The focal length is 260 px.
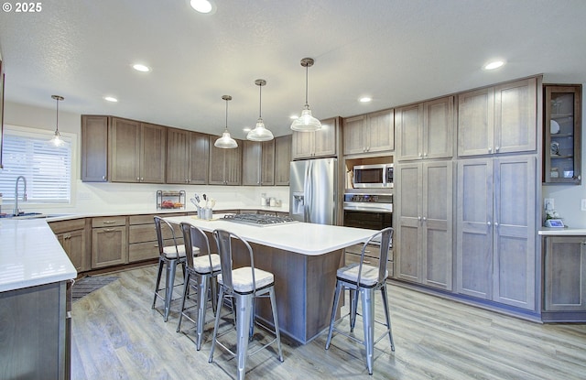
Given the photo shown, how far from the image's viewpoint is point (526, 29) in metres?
1.91

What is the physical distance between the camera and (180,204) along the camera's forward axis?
5230mm

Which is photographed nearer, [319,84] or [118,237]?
[319,84]

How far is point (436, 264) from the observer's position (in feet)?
10.7

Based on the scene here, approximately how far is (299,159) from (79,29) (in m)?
3.26

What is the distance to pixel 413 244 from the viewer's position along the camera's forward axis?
11.3ft

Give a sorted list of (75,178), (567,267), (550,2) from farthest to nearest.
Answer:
(75,178) → (567,267) → (550,2)

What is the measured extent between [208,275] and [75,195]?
3504mm

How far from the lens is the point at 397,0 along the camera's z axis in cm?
162

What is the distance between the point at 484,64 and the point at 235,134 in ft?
14.2

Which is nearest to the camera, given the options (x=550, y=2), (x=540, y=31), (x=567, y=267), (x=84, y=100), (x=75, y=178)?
(x=550, y=2)

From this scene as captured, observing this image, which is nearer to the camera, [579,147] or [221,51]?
[221,51]

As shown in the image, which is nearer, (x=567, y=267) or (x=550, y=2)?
(x=550, y=2)

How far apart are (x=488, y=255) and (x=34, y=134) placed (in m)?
6.23

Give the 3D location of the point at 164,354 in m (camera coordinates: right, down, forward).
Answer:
(-0.99, 1.27, 2.01)

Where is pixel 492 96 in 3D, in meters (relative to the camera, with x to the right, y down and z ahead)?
(2.22, -1.04, 2.91)

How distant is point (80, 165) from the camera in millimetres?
4199

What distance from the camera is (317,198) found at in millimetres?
4129

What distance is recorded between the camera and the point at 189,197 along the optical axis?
5.48 meters

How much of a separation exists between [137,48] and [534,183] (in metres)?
3.96

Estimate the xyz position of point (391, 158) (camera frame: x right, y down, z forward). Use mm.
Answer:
(1421, -450, 3770)

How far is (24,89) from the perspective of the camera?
312cm

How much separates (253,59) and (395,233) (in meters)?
2.80
